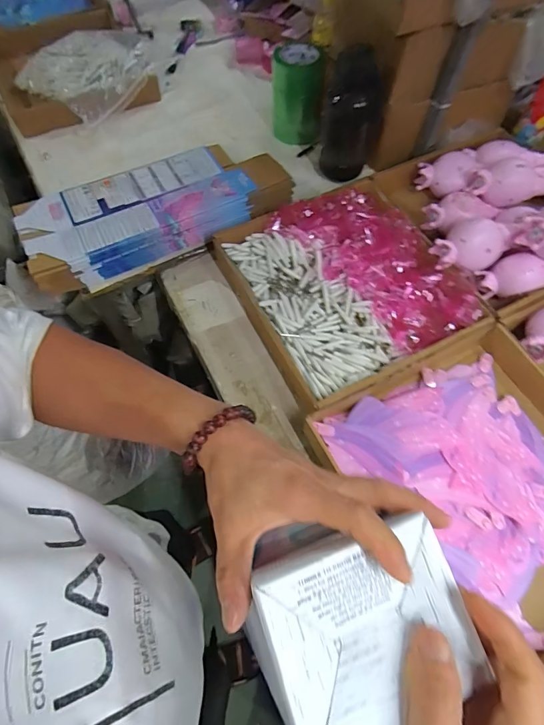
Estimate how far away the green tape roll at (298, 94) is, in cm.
86.7
